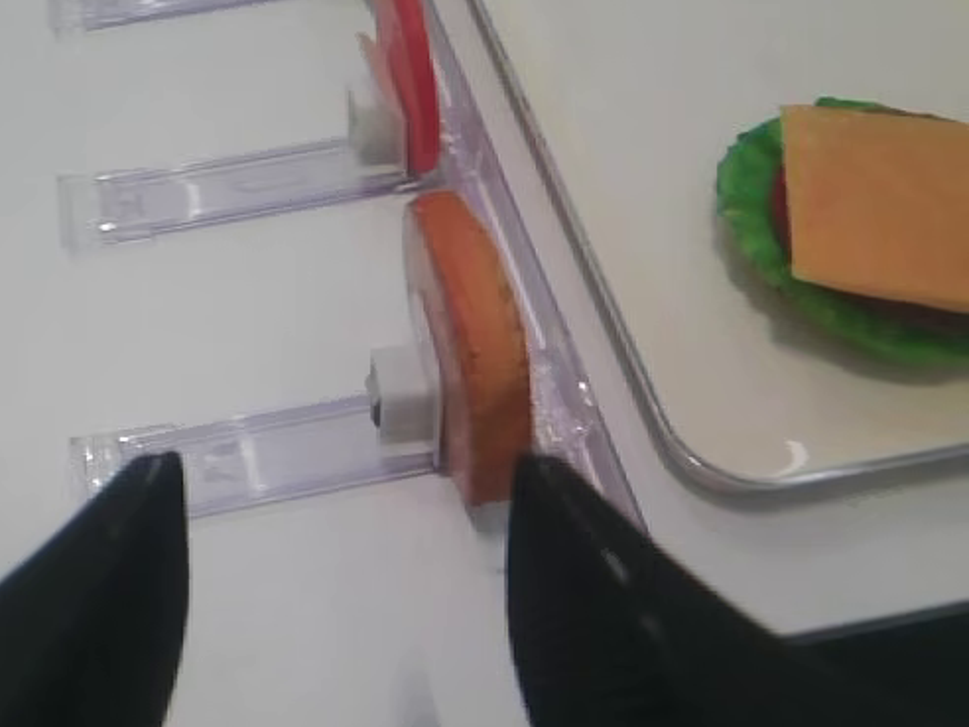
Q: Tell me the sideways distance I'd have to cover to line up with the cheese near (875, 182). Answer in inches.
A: Right by 7.4 in.
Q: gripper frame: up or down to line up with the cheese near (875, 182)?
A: Down.
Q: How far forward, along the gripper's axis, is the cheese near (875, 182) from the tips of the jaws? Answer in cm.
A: About 22.5 cm.
